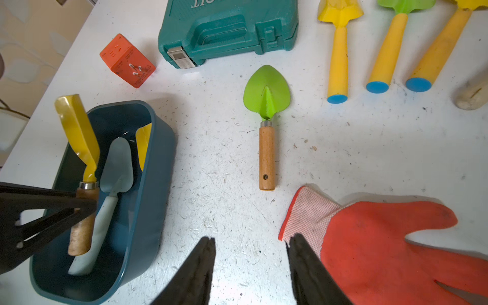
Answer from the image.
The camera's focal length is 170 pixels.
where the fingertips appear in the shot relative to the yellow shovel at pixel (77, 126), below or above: below
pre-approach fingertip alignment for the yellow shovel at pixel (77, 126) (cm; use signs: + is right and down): -20.4, -2.0
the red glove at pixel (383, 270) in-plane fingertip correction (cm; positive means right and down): +13.4, +8.9
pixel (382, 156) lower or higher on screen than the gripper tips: higher
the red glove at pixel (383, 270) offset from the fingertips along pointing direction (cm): 4.0
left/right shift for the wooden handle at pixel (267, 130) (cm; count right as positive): +2.4
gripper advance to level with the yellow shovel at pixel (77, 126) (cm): 12.7
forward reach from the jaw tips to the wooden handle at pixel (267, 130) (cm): 15.2
